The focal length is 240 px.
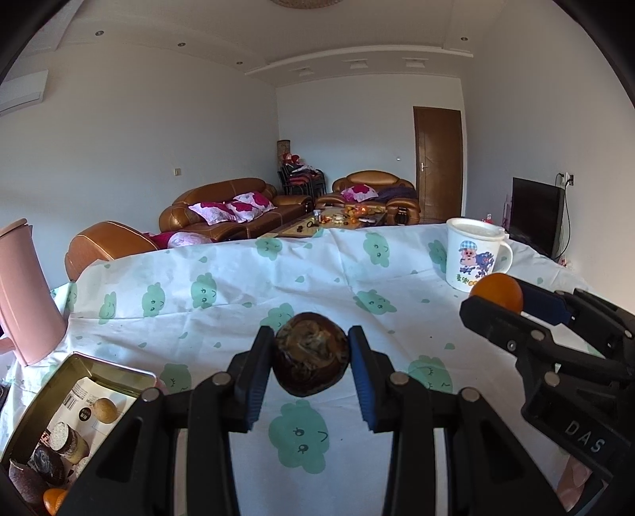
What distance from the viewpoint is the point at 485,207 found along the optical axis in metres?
2.89

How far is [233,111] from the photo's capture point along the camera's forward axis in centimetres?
306.2

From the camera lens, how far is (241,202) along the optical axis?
284.5 cm

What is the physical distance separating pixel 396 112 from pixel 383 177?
1.32m

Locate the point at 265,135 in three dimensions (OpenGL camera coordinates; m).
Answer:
(-0.826, 2.509, -3.910)

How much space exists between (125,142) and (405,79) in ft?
14.45

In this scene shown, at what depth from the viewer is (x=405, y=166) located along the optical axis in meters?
3.77

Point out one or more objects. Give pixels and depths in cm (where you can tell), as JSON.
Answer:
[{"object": "open tin", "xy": [99, 367]}, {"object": "cloud-print tablecloth", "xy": [238, 286], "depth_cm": 35.5}, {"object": "dark brown fruit", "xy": [312, 353], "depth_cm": 10.2}]

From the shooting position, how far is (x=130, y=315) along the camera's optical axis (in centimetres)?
30.5

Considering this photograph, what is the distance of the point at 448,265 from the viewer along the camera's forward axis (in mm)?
340

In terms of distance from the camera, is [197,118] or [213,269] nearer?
[213,269]

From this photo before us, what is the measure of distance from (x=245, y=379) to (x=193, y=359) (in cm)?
19.1

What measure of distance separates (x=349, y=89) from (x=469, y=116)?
7.279 ft

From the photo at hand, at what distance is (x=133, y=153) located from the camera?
181.6cm

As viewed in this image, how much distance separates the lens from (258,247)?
37.6 centimetres

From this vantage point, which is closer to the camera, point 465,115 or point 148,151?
point 148,151

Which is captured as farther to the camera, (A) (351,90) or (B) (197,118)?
(A) (351,90)

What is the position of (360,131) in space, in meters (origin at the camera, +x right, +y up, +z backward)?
(0.890, 2.525, -3.782)
